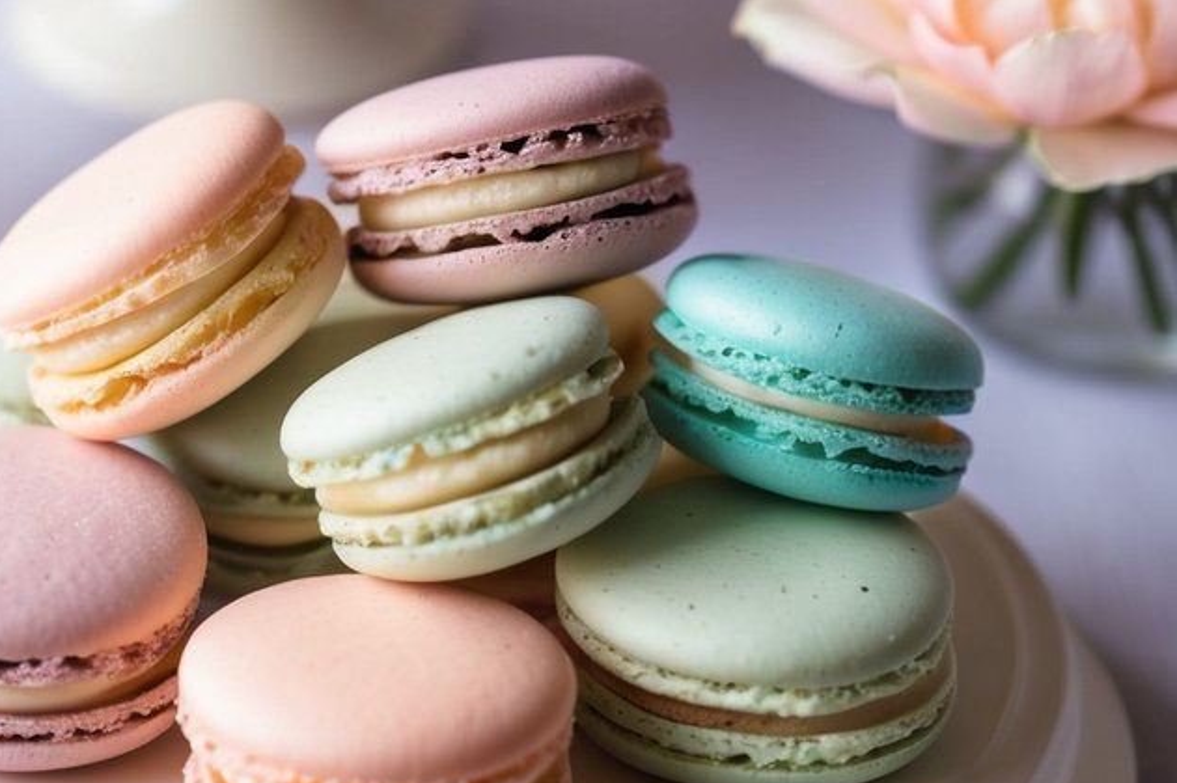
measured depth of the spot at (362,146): 554 mm
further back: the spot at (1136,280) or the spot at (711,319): the spot at (1136,280)
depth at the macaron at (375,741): 499 mm
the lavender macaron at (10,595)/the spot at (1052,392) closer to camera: the lavender macaron at (10,595)
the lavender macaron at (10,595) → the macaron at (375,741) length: 53 mm
